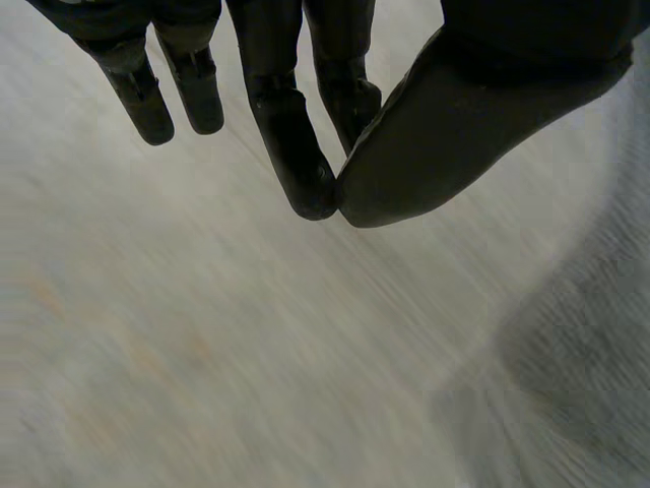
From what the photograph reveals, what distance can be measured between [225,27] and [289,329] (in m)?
0.521

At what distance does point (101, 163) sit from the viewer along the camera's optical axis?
574 millimetres

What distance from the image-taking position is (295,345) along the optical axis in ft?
1.754

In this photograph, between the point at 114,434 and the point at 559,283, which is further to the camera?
the point at 559,283

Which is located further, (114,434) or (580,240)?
(580,240)

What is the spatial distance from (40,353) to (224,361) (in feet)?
0.741

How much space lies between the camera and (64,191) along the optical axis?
1.816 feet

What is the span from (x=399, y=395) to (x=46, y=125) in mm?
632

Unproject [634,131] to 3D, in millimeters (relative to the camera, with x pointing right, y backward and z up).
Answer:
(574, -736, 216)

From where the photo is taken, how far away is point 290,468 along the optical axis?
0.488 meters

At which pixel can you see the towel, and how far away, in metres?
[579,376], 0.574 metres

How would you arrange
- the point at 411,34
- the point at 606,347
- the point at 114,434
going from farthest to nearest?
the point at 411,34 → the point at 606,347 → the point at 114,434

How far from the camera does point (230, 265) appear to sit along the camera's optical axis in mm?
556

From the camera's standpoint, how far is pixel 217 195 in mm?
585

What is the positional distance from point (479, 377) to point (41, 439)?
1.833ft

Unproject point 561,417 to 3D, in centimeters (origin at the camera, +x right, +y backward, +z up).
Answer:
(32.8, -55.2, -23.7)

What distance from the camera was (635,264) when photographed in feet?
2.123

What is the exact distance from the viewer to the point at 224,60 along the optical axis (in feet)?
2.162
